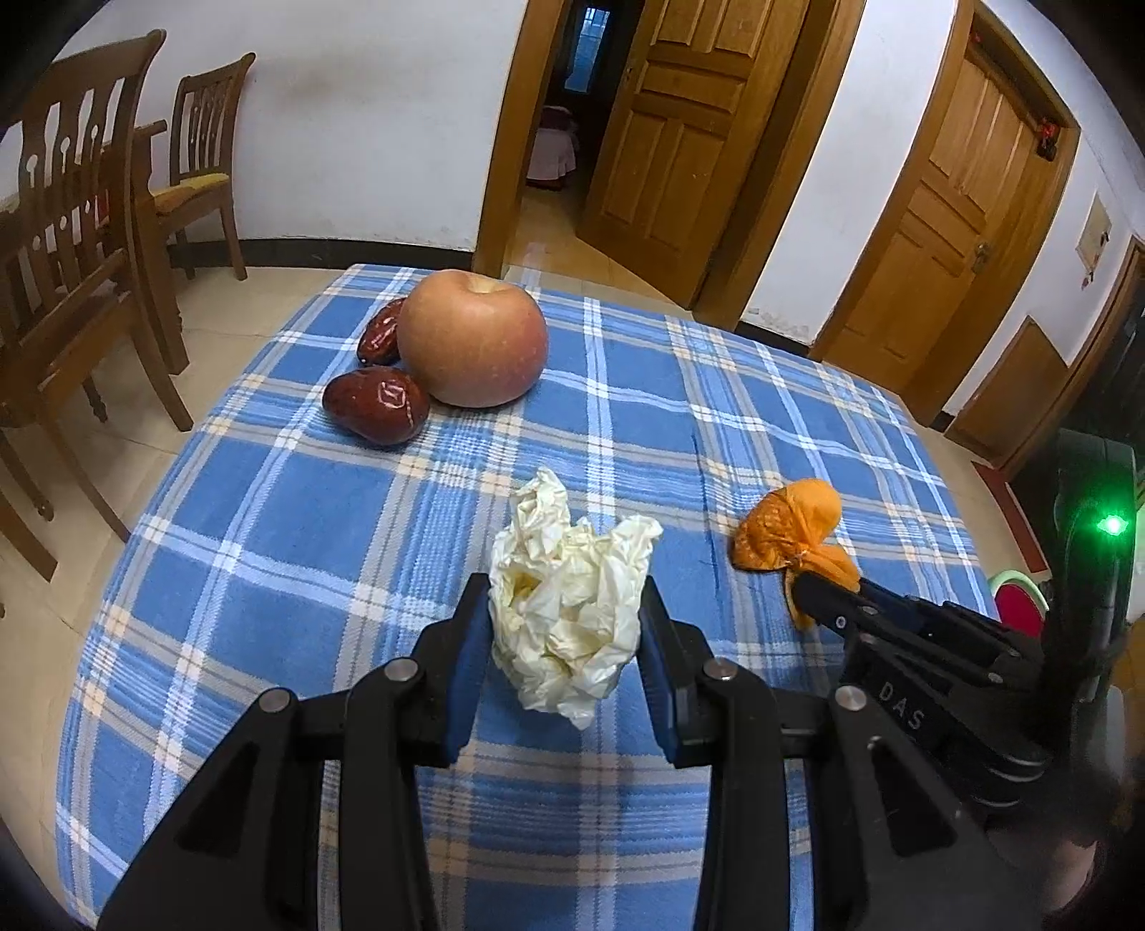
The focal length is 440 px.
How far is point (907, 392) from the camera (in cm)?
183.4
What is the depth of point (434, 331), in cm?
18.0
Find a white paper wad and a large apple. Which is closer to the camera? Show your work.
White paper wad: pixel (566, 586), depth ≈ 9.6 cm
Large apple: pixel (471, 334), depth ≈ 18.2 cm
Comparison: 9.6 < 18.2
Answer: white paper wad
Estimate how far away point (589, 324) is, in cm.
30.5
